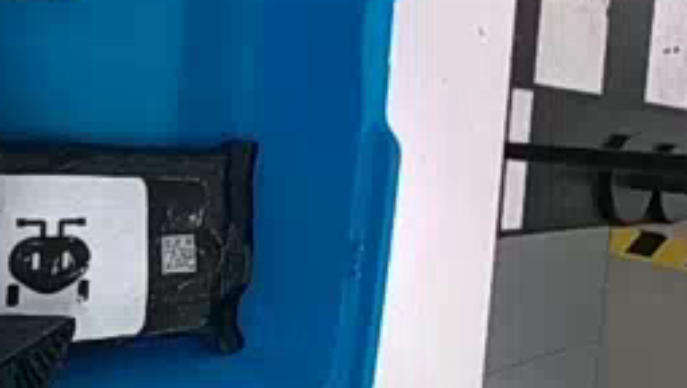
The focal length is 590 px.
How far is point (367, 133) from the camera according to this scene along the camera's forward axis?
227mm

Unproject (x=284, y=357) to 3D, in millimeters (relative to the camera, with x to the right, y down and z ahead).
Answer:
(-26, 68, 249)

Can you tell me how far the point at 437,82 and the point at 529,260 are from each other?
163.3cm

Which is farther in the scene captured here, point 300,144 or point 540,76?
point 540,76

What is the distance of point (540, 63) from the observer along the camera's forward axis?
69.31 inches

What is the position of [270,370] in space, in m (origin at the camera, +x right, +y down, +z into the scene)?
(-0.031, 0.073, 0.247)

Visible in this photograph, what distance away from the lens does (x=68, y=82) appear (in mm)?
218

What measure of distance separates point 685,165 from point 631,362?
110.7 cm

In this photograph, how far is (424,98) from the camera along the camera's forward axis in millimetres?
348

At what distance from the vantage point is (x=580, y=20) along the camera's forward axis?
1.876m

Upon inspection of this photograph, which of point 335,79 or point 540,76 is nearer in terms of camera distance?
point 335,79

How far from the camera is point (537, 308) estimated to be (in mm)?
1951

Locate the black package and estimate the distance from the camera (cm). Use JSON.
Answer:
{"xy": [87, 219], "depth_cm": 19.0}

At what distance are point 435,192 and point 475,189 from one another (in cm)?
3.9

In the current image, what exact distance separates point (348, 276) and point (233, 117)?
0.089m

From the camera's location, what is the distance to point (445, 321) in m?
0.390

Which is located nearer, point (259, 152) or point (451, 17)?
point (259, 152)

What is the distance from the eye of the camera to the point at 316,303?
23.9cm
